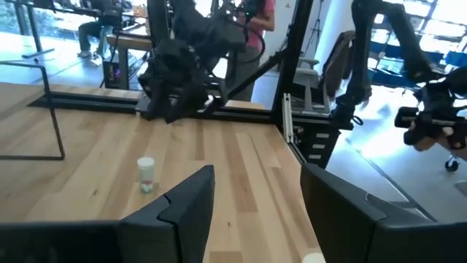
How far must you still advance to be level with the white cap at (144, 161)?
Approximately 10.1 inches
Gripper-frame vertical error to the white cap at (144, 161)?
4.8 inches down
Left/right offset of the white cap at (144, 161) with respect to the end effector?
6.4 inches left
